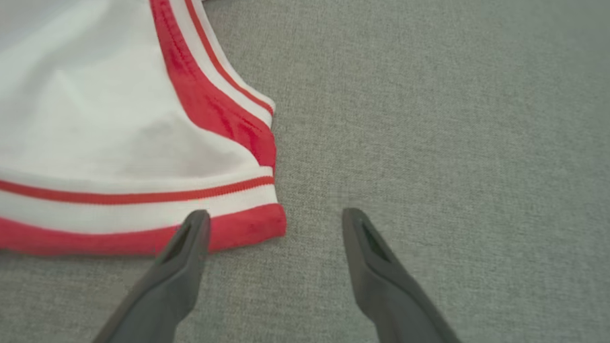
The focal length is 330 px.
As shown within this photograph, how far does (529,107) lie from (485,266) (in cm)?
11.6

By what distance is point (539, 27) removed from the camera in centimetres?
27.5

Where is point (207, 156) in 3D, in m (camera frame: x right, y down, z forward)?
(-0.041, -0.006, 0.136)

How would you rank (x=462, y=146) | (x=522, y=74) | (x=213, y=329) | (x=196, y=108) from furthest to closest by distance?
(x=522, y=74) > (x=462, y=146) > (x=196, y=108) > (x=213, y=329)

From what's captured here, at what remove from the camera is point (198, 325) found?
4.62 inches

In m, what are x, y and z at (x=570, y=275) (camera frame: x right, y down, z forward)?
(0.126, 0.050, 0.167)

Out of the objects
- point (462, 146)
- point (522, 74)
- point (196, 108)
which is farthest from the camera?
point (522, 74)

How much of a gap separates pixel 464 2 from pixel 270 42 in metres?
0.163

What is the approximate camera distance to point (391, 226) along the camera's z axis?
6.08 inches

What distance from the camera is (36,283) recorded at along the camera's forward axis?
0.358ft

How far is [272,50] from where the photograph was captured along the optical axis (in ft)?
0.622

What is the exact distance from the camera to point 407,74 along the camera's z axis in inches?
8.10

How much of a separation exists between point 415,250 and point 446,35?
6.17 inches

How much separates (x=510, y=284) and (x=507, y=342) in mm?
26

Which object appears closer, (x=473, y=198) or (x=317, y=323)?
(x=317, y=323)

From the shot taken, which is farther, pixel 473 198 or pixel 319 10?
pixel 319 10

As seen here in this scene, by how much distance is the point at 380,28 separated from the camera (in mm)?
222

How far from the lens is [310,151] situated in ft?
0.534

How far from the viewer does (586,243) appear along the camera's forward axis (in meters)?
0.179

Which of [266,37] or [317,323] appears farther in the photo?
[266,37]

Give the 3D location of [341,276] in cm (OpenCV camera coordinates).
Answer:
(1.5, 4.4, 13.8)

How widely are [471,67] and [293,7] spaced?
0.118 metres

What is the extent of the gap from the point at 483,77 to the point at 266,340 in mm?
202
